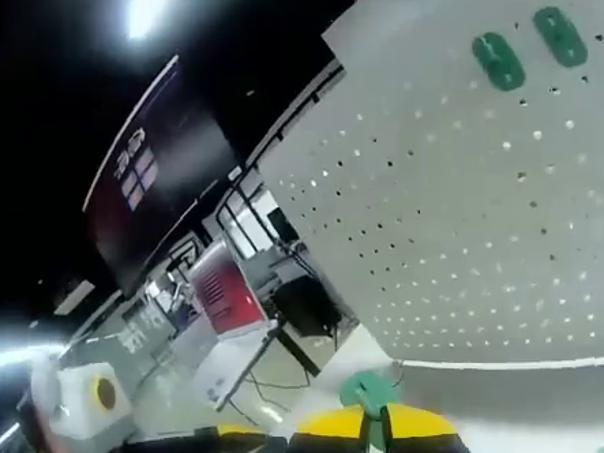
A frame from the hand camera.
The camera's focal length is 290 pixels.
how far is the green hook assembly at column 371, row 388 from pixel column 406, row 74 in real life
approximately 21.7cm
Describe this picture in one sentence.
A tilted view of an indoor workspace shows a pale perforated board with green pieces on it, yellow-and-black gripper fingers holding a green piece at the bottom, and screens and equipment in the background.
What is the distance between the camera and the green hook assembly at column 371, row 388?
approximately 11.4cm
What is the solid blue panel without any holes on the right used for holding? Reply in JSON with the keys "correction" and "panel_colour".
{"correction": "The panel on the right is not solid blue; it is pale and has many small holes in it.", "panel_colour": "white or light grey"}
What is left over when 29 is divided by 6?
The remainder is 5, because 6 times 4 is 24.
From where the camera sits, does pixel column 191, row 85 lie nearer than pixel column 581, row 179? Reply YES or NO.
NO
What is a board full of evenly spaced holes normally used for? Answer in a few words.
Hanging tools and small items.
